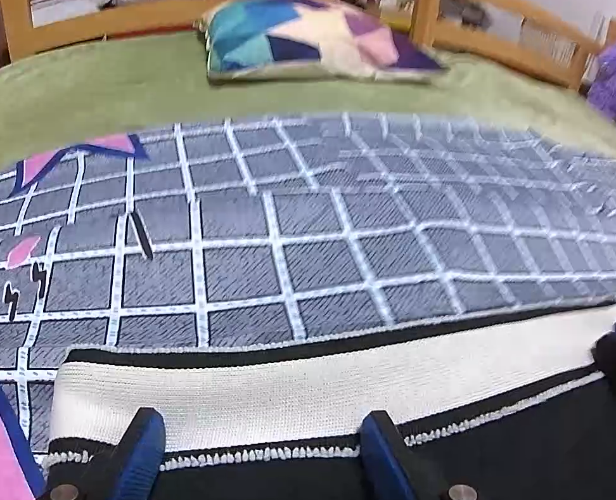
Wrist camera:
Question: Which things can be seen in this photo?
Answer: A black and white knitted garment, a grey checked cover, a green bedspread, a colourful geometric pillow, a wooden bed frame and two gripper fingers are in view.

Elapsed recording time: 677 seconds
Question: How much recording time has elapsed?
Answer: 677 seconds

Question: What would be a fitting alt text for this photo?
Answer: A gripper reaches toward a black and white garment laid on a bed with a grey checked cover.

Question: From where the camera stands, is the patterned pillow at column 319, row 41 or the grey checked blanket at column 331, row 234 closer?
Answer: The grey checked blanket, it seems.

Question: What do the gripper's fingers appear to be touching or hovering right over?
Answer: They are at the black and white knitted fabric in the foreground.

Question: I'm checking: the bed at column 141, row 82 further than 10 inches from the camera? (Y/N)
Answer: Y

Question: Who's farther from the camera here, the surface at column 168, row 144 or the white waistband at column 306, row 393?
Answer: That would be the surface at column 168, row 144.

